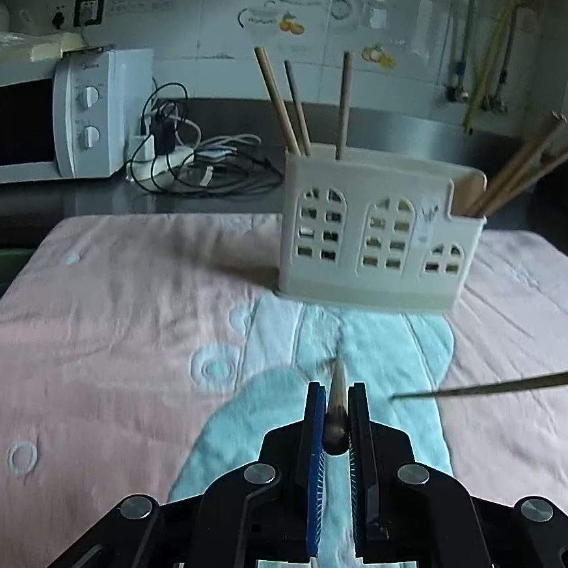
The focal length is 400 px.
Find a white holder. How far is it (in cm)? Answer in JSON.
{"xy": [373, 229], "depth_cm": 35.7}
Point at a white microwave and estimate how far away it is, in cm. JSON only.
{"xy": [26, 120], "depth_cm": 53.1}
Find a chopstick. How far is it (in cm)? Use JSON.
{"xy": [261, 53], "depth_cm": 28.5}
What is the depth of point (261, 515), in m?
0.072
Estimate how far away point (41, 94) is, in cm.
51.3
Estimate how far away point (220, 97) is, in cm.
92.3
